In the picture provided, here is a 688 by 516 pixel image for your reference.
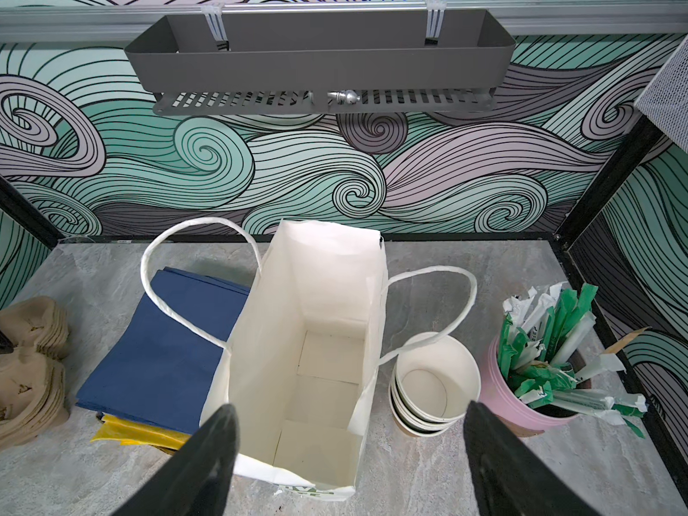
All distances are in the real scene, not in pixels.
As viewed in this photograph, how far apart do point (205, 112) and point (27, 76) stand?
0.380 meters

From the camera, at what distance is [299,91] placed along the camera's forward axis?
30.8cm

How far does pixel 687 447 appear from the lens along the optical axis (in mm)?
431

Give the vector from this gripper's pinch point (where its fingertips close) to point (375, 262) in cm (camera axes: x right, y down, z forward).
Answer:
(3.5, -4.5, 23.4)

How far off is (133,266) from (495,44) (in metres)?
0.739

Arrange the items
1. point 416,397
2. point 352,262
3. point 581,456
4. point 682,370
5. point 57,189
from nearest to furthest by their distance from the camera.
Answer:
point 352,262
point 416,397
point 581,456
point 682,370
point 57,189

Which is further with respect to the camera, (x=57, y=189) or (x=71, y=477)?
(x=57, y=189)

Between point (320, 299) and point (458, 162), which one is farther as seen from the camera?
point (458, 162)

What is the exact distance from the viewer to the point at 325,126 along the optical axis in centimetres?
51.3

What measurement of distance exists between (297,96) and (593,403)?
40.9 centimetres

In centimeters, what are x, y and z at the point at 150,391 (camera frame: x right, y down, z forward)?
(-27.7, 17.8, 42.5)

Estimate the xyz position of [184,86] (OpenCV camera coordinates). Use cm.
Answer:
(-16.8, -17.0, 30.8)

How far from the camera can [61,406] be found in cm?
43.6

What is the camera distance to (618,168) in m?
0.519

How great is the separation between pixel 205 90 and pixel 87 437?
19.63 inches

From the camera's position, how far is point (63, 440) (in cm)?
44.5

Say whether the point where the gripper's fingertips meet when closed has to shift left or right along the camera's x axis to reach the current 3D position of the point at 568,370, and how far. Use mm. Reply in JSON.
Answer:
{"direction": "right", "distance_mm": 221}

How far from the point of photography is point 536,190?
596 mm

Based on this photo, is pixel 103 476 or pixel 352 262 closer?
pixel 352 262

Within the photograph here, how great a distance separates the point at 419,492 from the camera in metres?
0.388

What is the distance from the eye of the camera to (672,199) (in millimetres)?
448

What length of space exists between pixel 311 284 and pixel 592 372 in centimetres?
31.7

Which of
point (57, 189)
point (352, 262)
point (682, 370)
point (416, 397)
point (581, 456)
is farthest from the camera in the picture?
point (57, 189)

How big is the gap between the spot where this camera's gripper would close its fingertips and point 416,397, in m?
0.319

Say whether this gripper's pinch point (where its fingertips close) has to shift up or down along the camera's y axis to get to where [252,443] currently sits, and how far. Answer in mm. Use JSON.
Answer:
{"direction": "down", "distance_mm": 133}

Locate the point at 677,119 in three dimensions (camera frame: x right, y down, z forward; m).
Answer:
(0.424, -0.166, 0.356)

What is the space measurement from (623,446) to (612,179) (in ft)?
1.395
